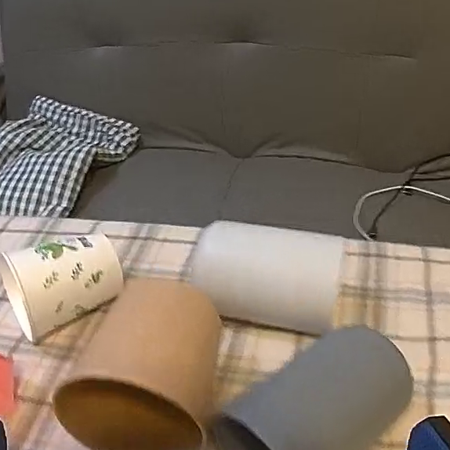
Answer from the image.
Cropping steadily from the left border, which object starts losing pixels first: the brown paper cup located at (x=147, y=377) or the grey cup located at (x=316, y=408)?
The brown paper cup
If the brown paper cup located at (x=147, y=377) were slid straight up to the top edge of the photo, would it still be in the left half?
Yes
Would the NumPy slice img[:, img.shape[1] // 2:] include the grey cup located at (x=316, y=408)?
Yes
